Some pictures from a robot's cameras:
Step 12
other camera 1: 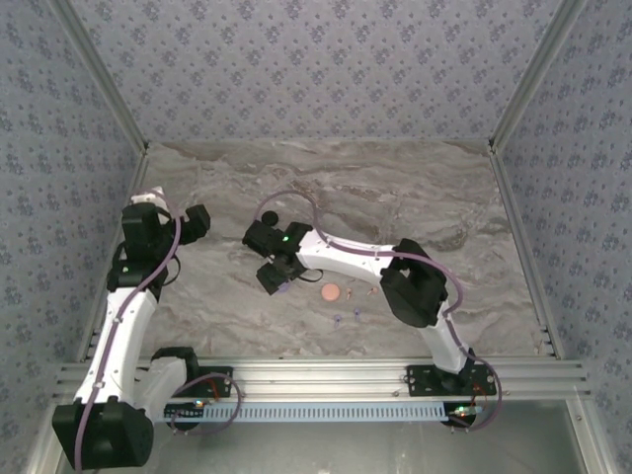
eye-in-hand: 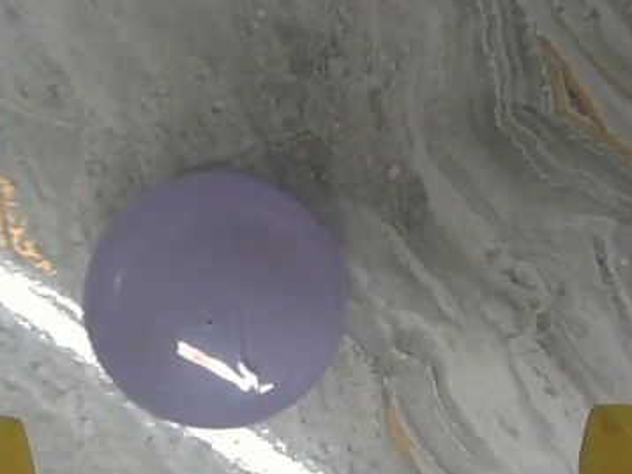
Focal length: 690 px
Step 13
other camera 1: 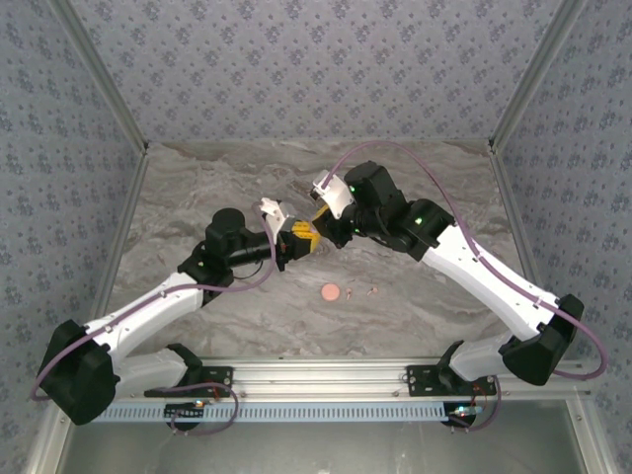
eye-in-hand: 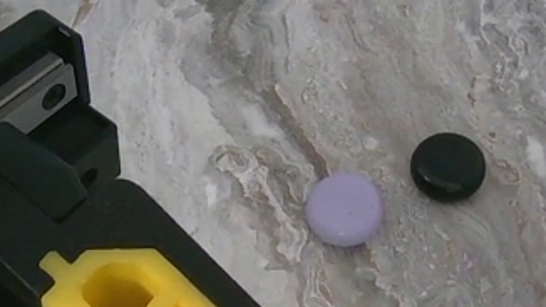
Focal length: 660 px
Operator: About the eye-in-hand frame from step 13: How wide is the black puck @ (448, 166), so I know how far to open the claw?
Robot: That'd be about 1.9 inches.
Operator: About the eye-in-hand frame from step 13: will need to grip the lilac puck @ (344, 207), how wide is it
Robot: It's about 1.9 inches across.
